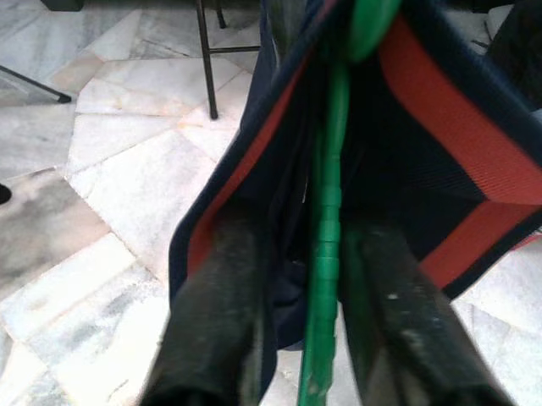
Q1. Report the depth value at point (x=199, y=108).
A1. about 40.0in

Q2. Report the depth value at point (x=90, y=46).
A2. about 45.6in

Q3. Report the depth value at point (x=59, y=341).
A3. about 28.6in

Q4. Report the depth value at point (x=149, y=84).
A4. about 41.9in

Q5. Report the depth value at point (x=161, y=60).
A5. about 43.7in

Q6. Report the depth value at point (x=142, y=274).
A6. about 31.2in

